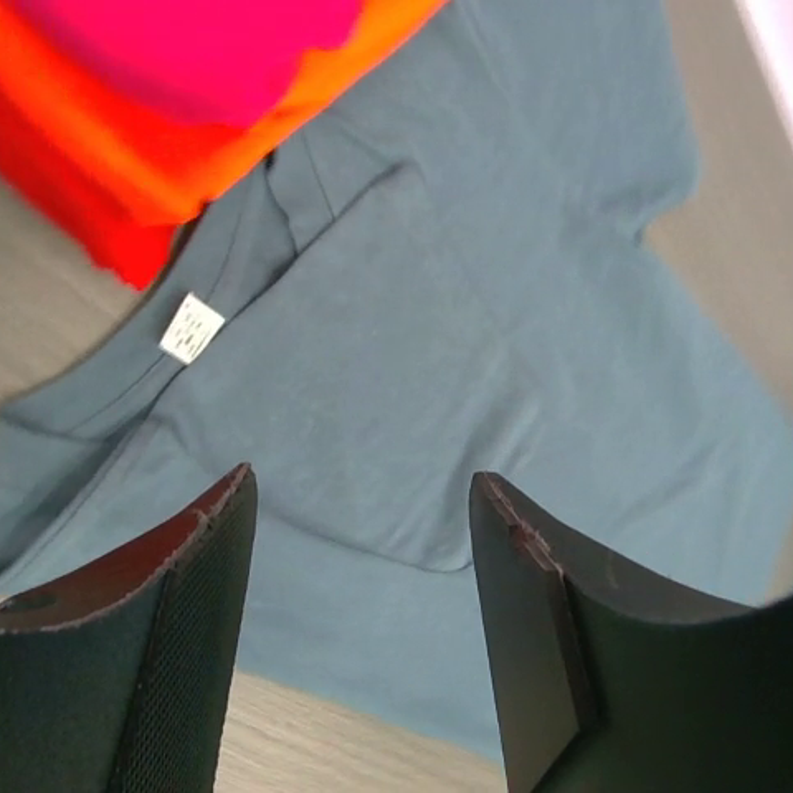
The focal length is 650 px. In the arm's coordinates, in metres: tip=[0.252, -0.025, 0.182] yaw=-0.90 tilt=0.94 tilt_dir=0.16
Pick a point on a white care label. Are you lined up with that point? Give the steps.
White care label: at (195, 322)
Spot straight below the gripper: (160, 411)
Offset right in the image ~ 0.016 m
Offset up in the image ~ 0.040 m
Image right, in the arm's axes = (cos(yaw), sin(yaw)) = (cos(-0.90), sin(-0.90)) = (0.622, -0.783)
Image up, in the arm's axes = (-sin(yaw), cos(yaw)) = (0.783, 0.622)
Move = offset right * image right + offset up * image up = 0.016 * (0.622, -0.783) + 0.040 * (0.783, 0.622) = (0.041, 0.012) m
Target = tip + move = (0.252, -0.025) + (0.041, 0.012) = (0.293, -0.013) m
Distance to move = sqrt(0.041**2 + 0.012**2) = 0.043 m
Lined up (within 0.02 m)? 0.043 >= 0.02, so no
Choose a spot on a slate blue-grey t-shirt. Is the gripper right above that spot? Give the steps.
Slate blue-grey t-shirt: at (441, 296)
Spot straight below the gripper: (160, 411)
Offset right in the image ~ 0.159 m
Offset up in the image ~ 0.057 m
Image right, in the arm's axes = (cos(yaw), sin(yaw)) = (cos(-0.90), sin(-0.90)) = (0.622, -0.783)
Image up, in the arm's axes = (-sin(yaw), cos(yaw)) = (0.783, 0.622)
Move = offset right * image right + offset up * image up = 0.159 * (0.622, -0.783) + 0.057 * (0.783, 0.622) = (0.144, -0.089) m
Target = tip + move = (0.252, -0.025) + (0.144, -0.089) = (0.396, -0.114) m
Distance to move = sqrt(0.144**2 + (-0.089)**2) = 0.169 m
Lined up (within 0.02 m)? 0.169 >= 0.02, so no
